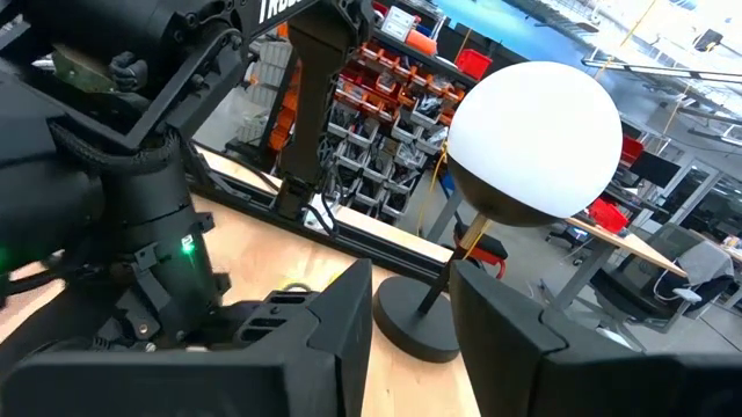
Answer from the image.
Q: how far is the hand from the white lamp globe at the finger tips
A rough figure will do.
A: Approx. 35 cm
